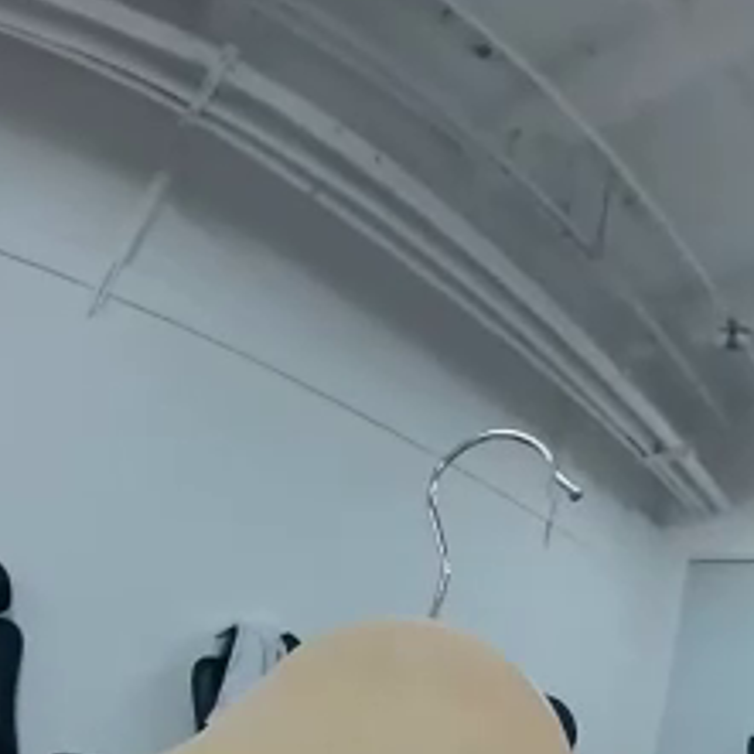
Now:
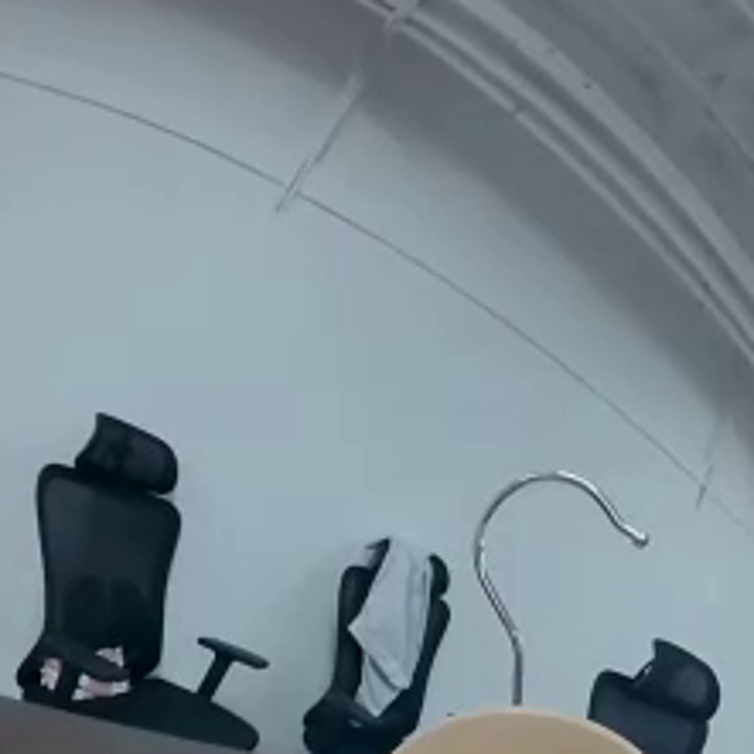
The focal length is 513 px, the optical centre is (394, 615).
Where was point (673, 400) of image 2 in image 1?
[507, 446]
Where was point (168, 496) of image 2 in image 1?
[6, 614]
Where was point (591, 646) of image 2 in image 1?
hidden
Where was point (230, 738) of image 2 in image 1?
out of view
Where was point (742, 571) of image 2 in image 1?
[602, 593]
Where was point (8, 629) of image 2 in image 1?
out of view
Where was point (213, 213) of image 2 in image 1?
[26, 323]
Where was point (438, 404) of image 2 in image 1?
[269, 485]
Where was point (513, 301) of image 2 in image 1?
[334, 375]
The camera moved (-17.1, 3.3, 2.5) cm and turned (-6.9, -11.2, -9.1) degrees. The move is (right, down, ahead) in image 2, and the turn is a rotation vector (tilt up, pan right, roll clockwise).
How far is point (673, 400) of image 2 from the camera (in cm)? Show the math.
In image 1: (507, 446)
Lens distortion: too large to triangulate
Estimated depth ≈ 236.6 cm
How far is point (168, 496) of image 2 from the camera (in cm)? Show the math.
In image 1: (6, 614)
Lens distortion: too large to triangulate
Estimated depth ≈ 159.3 cm
